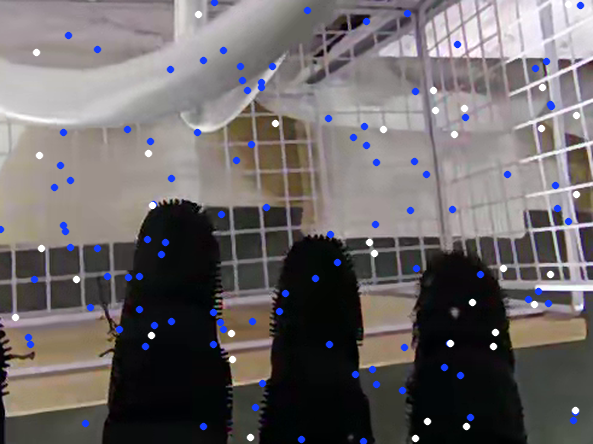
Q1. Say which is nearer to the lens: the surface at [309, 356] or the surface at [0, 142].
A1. the surface at [309, 356]

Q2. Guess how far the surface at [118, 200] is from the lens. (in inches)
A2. 29.0 inches

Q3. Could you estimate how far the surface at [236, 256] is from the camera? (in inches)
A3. 30.0 inches

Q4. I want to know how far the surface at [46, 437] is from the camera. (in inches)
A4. 27.0 inches

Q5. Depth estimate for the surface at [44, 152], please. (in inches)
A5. 28.6 inches

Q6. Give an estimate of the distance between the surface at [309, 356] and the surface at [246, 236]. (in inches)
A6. 26.0 inches

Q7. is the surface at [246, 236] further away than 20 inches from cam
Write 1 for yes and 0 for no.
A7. 1

